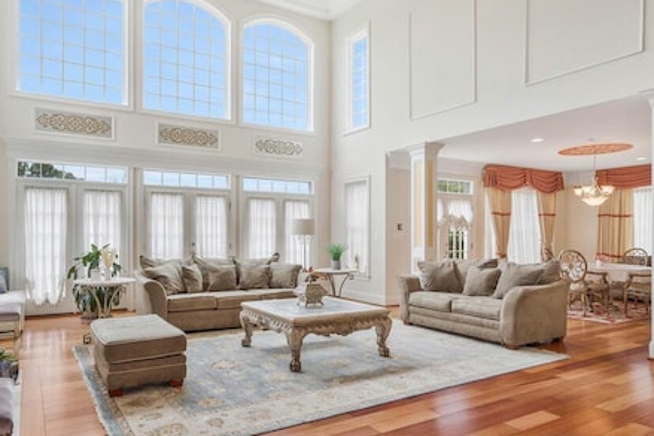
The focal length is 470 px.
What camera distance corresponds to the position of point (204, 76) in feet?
25.9

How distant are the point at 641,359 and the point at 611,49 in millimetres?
3103

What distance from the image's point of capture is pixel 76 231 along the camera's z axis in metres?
6.50

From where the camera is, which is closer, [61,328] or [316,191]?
[61,328]

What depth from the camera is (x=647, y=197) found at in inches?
387

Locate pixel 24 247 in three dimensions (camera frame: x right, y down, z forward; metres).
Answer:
(-4.14, 0.41, 6.07)

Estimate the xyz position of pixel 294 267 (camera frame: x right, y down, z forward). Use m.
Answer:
(-0.48, 0.70, 6.53)

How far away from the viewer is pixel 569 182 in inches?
433

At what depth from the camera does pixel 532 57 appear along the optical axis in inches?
229

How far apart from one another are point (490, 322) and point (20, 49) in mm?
7077

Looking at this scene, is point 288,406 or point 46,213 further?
point 46,213

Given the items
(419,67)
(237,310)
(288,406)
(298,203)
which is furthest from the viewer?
(298,203)

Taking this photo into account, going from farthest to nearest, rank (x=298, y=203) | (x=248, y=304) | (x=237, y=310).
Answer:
(x=298, y=203) → (x=237, y=310) → (x=248, y=304)

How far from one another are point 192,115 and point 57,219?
268 cm

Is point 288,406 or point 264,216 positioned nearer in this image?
point 288,406

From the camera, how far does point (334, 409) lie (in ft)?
10.1

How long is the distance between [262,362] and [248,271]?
2277 millimetres

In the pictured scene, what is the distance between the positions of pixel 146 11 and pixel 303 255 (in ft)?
16.0

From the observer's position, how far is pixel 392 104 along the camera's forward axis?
7767mm

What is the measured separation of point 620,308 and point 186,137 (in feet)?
24.3

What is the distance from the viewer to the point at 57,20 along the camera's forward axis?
665cm

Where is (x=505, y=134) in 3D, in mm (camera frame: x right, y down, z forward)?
(2428, -1132, 6689)

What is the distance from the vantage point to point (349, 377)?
3769 millimetres
